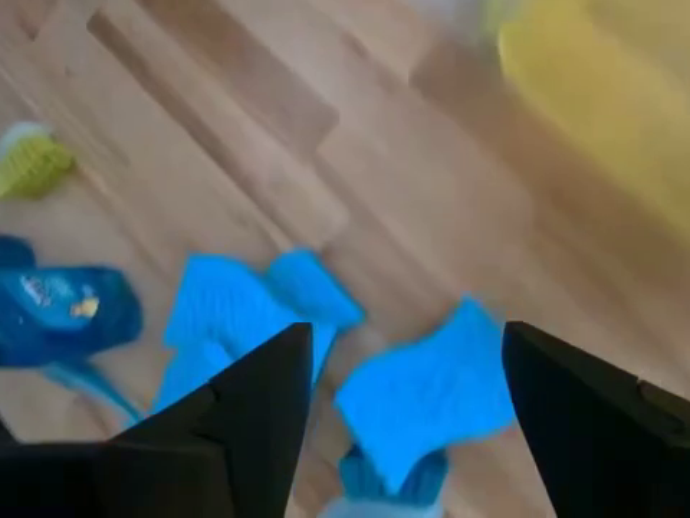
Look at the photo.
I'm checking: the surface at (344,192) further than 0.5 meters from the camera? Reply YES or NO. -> NO
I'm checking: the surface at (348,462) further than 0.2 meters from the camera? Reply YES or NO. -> YES
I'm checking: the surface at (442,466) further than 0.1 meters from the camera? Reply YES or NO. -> YES
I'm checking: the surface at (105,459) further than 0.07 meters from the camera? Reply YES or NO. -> NO
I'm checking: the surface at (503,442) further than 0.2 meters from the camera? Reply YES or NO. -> YES
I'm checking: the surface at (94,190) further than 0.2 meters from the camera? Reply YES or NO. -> YES
